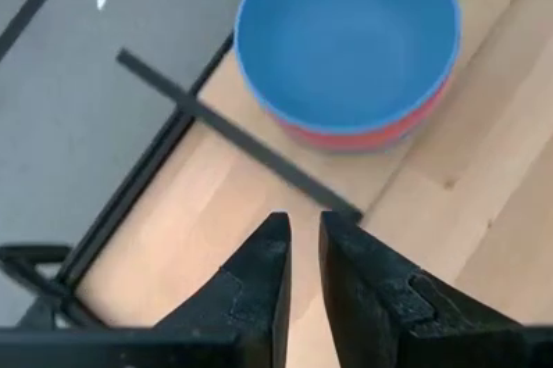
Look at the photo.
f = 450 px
> For the longest reach from an image edge to the red bowl seen at 371,140, should the arm enter from the left or right edge?
Left.
> In a 1x2 grid whose cells are indexed by decreasing x, which cell contains the red bowl seen at 371,140, column 0 or column 1?
Column 0.
